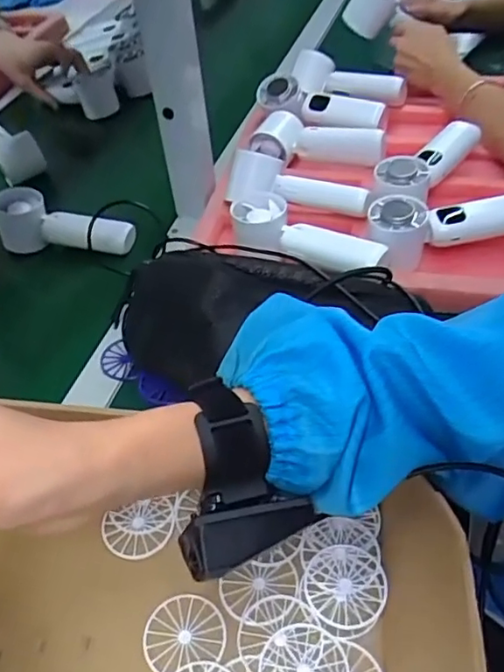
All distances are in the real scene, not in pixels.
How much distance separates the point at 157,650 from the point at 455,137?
0.584 m

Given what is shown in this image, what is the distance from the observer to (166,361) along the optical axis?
1.620 feet

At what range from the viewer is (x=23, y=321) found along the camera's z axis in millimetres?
987

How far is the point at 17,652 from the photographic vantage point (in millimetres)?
355

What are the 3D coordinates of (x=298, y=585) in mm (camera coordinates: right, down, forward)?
(30, 160, 369)

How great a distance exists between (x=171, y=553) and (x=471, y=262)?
37.6 cm

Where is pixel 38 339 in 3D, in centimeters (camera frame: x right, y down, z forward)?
(-36.9, 0.6, 100.7)

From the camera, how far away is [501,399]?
0.299 m

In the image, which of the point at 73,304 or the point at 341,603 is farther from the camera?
the point at 73,304

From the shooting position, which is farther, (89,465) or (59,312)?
(59,312)

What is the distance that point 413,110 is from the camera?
777 mm

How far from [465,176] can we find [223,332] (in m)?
0.362

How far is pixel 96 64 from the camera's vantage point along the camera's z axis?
0.984 meters

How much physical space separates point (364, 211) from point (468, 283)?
135 mm

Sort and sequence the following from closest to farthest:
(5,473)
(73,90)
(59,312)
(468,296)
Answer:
(5,473) → (468,296) → (73,90) → (59,312)

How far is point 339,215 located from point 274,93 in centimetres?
23.6

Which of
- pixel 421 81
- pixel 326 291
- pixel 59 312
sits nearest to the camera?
pixel 326 291

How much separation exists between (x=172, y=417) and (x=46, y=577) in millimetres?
176

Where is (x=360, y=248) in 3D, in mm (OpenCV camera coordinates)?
(99, -79, 540)

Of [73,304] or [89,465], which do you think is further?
[73,304]

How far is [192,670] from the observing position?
34.0 cm

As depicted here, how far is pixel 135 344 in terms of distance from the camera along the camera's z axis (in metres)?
0.529

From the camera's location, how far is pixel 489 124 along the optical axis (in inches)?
25.78
